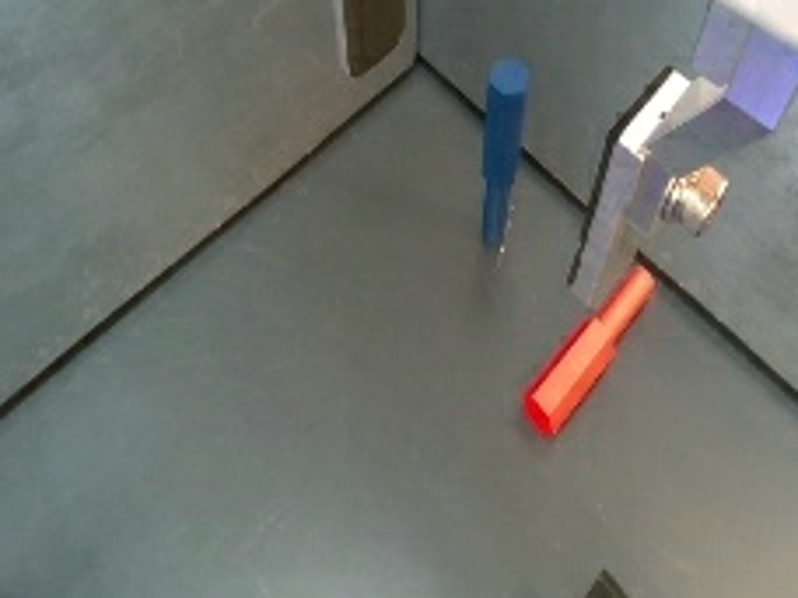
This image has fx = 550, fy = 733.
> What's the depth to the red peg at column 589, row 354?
30.2 centimeters
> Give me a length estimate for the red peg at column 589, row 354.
9.9 centimeters
